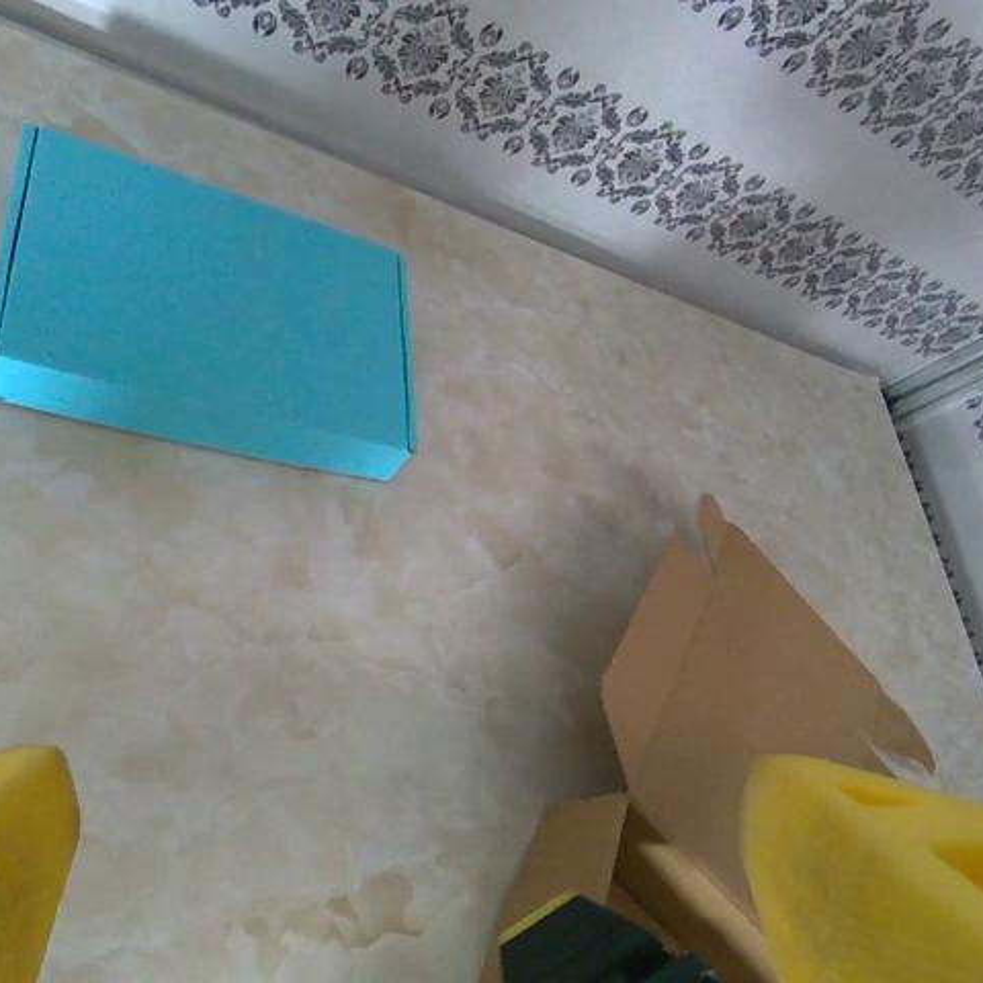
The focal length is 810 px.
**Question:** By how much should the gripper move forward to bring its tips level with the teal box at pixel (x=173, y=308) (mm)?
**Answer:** 294

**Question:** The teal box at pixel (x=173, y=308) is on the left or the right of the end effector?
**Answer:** left

